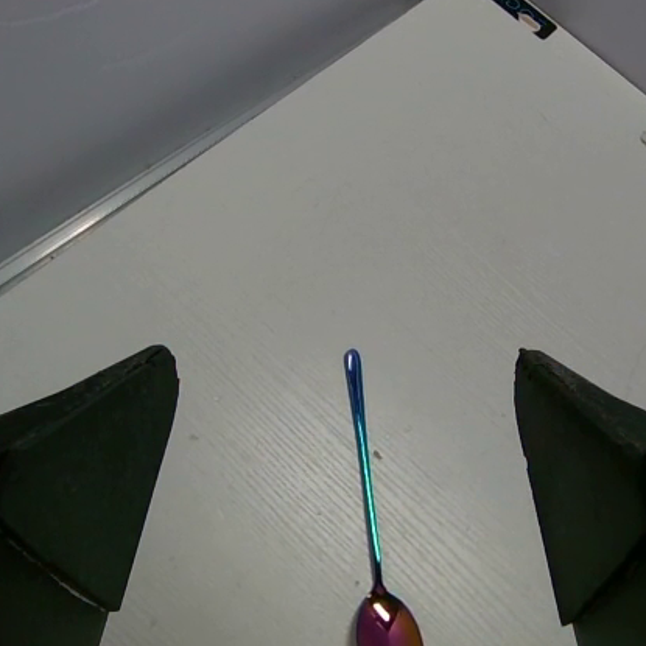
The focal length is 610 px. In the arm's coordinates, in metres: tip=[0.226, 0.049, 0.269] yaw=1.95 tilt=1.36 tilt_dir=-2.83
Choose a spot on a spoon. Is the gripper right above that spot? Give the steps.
Spoon: at (388, 637)
Going straight down, the gripper lands at: (236, 507)
Offset right in the image ≈ 0.090 m
Offset up in the image ≈ -0.070 m
Image right, in the arm's axes = (cos(yaw), sin(yaw)) = (cos(1.95), sin(1.95)) = (-0.370, 0.929)
Image up, in the arm's axes = (-sin(yaw), cos(yaw)) = (-0.929, -0.370)
Move = offset right × image right + offset up × image up = 0.090 × (-0.370, 0.929) + (-0.070) × (-0.929, -0.370) = (0.032, 0.110) m
New position = tip + move = (0.226, 0.049) + (0.032, 0.110) = (0.258, 0.159) m
Distance to move = √(0.032² + 0.110²) = 0.115 m
Lined up (within 0.02 m)? 0.115 ≥ 0.02, so no
